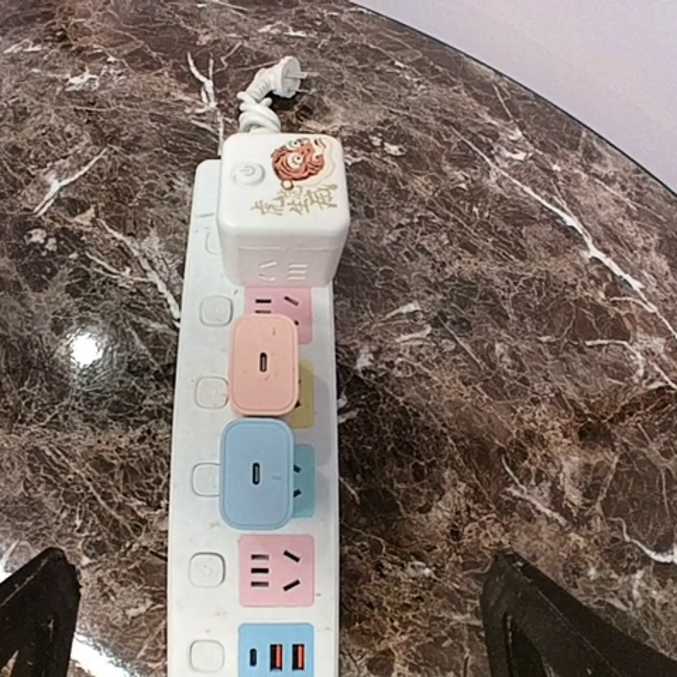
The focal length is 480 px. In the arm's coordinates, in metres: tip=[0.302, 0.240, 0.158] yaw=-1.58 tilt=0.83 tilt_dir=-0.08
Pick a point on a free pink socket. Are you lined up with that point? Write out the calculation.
Free pink socket: at (275, 563)
Spot straight below the gripper: (264, 553)
Offset right in the image ≈ 0.005 m
Offset up in the image ≈ -0.004 m
Image right, in the arm's axes = (cos(yaw), sin(yaw)) = (cos(-1.58), sin(-1.58)) = (-0.009, -1.000)
Image up, in the arm's axes = (-sin(yaw), cos(yaw)) = (1.000, -0.009)
Move = offset right * image right + offset up * image up = 0.005 * (-0.009, -1.000) + (-0.004) * (1.000, -0.009) = (-0.004, -0.005) m
New position = tip + move = (0.302, 0.240) + (-0.004, -0.005) = (0.298, 0.235) m
Distance to move = sqrt((-0.004)^2 + (-0.005)^2) = 0.006 m
Lined up (within 0.02 m)? 0.006 < 0.02, so yes
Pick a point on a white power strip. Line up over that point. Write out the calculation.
White power strip: at (213, 631)
Spot straight below the gripper: (264, 553)
Offset right in the image ≈ -0.024 m
Offset up in the image ≈ -0.037 m
Image right, in the arm's axes = (cos(yaw), sin(yaw)) = (cos(-1.58), sin(-1.58)) = (-0.009, -1.000)
Image up, in the arm's axes = (-sin(yaw), cos(yaw)) = (1.000, -0.009)
Move = offset right * image right + offset up * image up = -0.024 * (-0.009, -1.000) + (-0.037) * (1.000, -0.009) = (-0.037, 0.024) m
New position = tip + move = (0.302, 0.240) + (-0.037, 0.024) = (0.265, 0.264) m
Distance to move = sqrt((-0.037)^2 + 0.024^2) = 0.044 m
Lined up already (within 0.02 m)? 0.044 >= 0.02, so no
